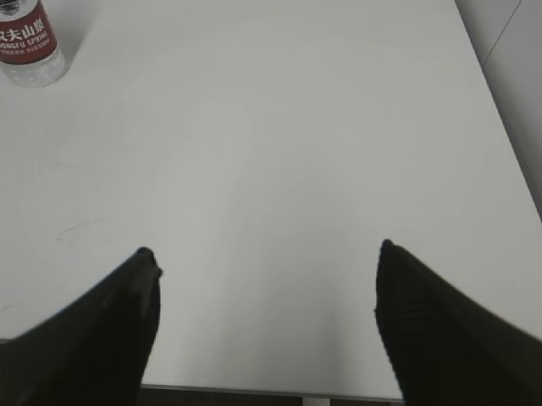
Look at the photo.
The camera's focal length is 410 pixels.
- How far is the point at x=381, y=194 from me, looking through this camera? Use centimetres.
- 41.4 centimetres
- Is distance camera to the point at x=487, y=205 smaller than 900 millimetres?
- yes
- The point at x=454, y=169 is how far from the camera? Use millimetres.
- 441 millimetres
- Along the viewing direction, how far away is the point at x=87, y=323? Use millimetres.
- 81 millimetres
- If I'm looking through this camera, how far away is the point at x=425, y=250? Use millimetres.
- 382 millimetres
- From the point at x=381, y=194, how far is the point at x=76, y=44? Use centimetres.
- 39.9 centimetres
